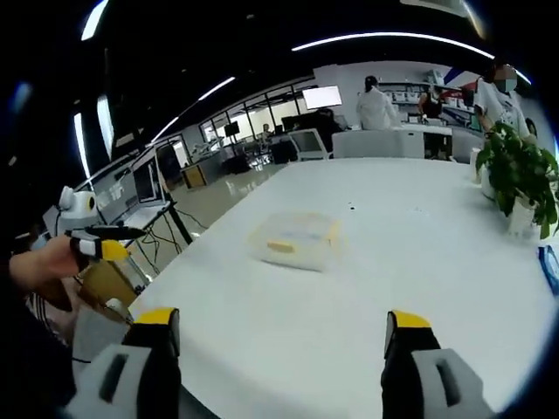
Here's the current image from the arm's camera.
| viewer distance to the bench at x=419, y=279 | 256 millimeters |
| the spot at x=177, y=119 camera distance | 4803 millimeters |
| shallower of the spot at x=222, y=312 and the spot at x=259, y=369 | the spot at x=259, y=369 |
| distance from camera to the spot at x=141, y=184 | 659 millimeters |
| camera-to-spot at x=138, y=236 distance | 271 millimeters |
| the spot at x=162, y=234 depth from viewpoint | 2777 millimeters |
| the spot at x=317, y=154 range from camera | 2053 millimeters |
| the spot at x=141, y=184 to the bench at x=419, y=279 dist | 1024 millimeters |
